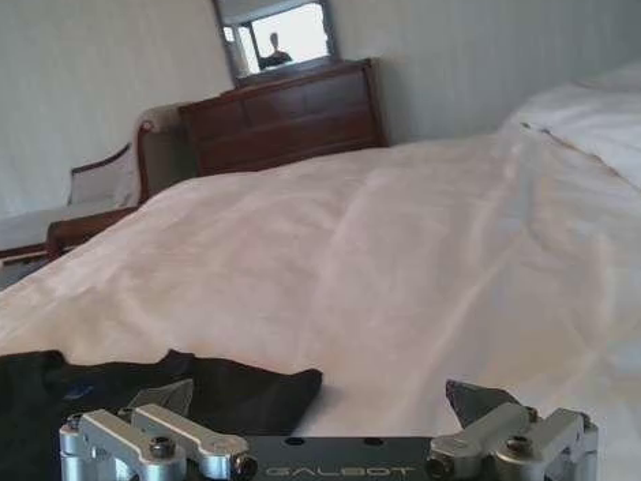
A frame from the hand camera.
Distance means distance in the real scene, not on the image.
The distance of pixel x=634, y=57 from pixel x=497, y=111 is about 0.756 metres.
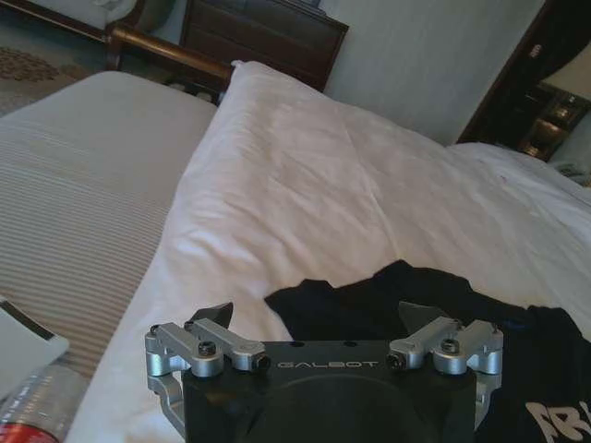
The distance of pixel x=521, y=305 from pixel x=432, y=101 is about 3.274 metres.
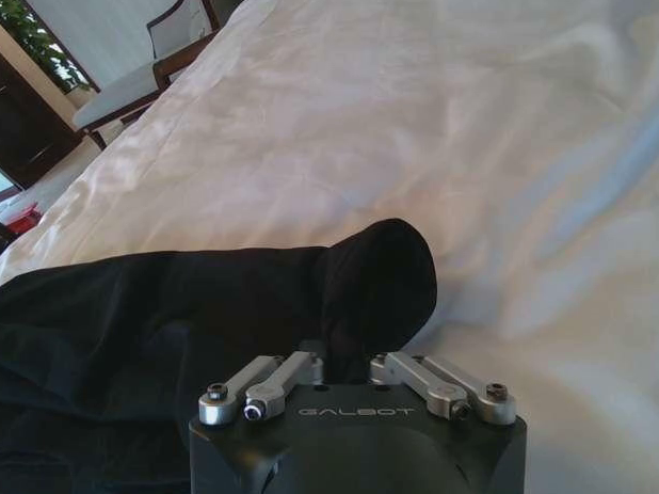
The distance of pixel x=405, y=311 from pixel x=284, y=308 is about 0.074 metres.
